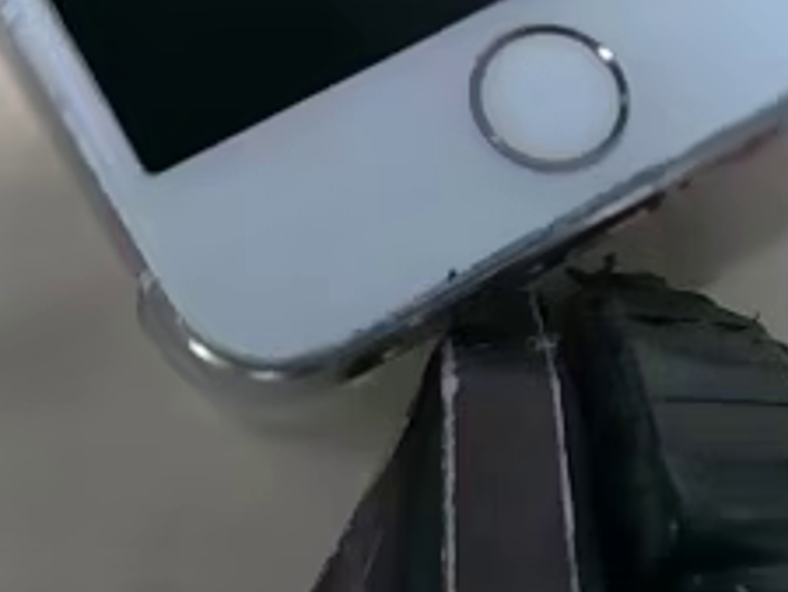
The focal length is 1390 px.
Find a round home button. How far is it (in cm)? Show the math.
Location: (555, 96)
Edge pixels: (471, 98), (628, 98)
Span in the image = 628 - 471 = 157 px
Real span: about 1.1 cm
Depth = focal length * real span / span in the image = 1390 * 1.1 / 157 = 9.7 cm
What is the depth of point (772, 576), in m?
0.06
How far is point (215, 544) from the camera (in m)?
0.09
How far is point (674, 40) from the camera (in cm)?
9.6
